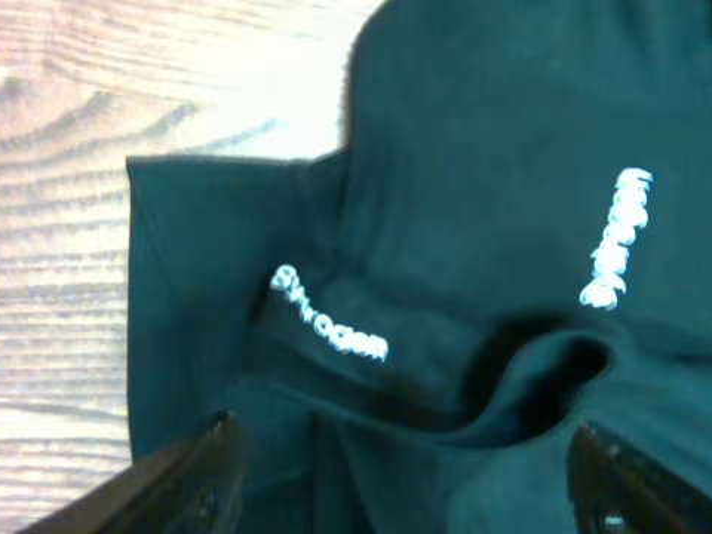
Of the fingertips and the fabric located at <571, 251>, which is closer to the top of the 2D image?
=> the fabric located at <571, 251>
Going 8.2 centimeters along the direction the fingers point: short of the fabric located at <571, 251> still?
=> yes
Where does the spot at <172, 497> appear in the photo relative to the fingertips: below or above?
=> below
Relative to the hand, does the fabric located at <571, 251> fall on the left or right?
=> right
